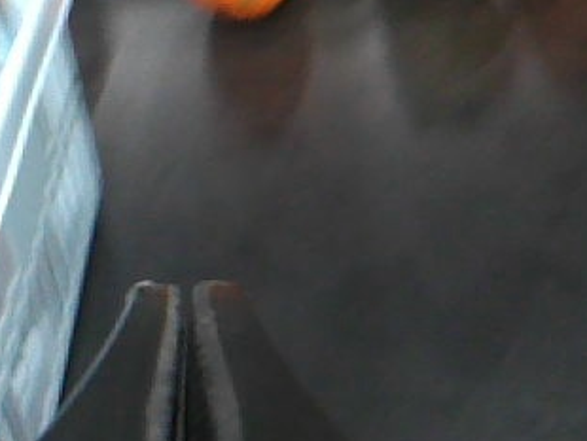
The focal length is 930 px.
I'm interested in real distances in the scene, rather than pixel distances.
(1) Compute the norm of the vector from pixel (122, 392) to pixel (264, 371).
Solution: 0.6 in.
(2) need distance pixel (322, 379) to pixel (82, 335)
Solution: 4.4 in.
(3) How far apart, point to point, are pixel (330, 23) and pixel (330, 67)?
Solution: 2.0 in.
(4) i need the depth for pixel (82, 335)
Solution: 16.9 in.
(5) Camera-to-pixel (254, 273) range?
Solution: 17.6 in.
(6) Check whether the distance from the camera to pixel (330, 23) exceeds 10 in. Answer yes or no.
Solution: Yes.
